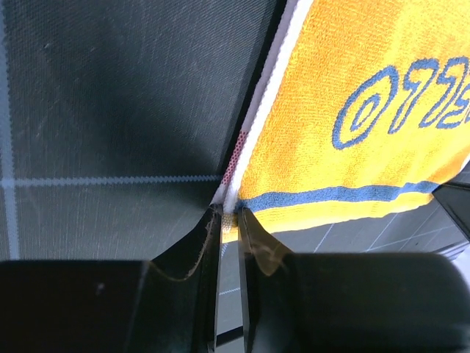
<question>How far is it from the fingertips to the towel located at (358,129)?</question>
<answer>The towel located at (358,129) is 8.5 cm away.</answer>
